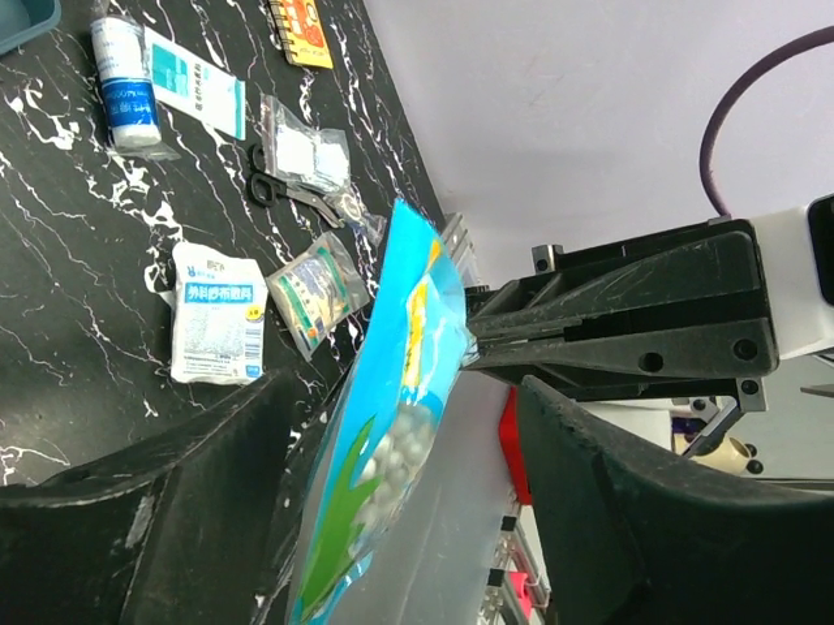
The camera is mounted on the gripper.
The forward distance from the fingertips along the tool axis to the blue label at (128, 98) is 0.263 m.
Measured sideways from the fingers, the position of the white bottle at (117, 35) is 0.203 m to the left.
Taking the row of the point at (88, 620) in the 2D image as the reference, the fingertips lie above it.
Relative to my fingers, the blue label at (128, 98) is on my left.
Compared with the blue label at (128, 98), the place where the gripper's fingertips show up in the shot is lower.
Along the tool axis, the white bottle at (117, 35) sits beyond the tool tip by 0.294 m.
